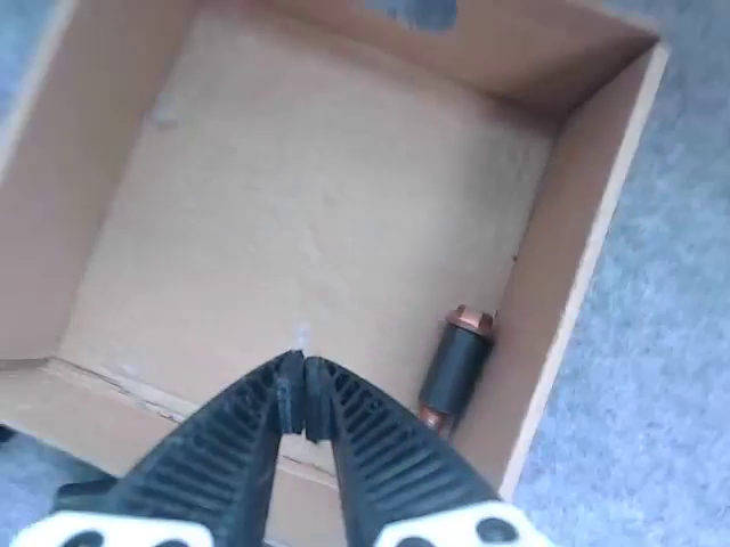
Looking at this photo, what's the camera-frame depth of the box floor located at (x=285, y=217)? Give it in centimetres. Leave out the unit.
24

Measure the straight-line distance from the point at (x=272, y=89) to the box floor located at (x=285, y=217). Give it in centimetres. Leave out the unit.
6

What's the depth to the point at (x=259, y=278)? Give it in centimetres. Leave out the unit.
23

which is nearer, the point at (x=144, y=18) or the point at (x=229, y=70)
point at (x=144, y=18)

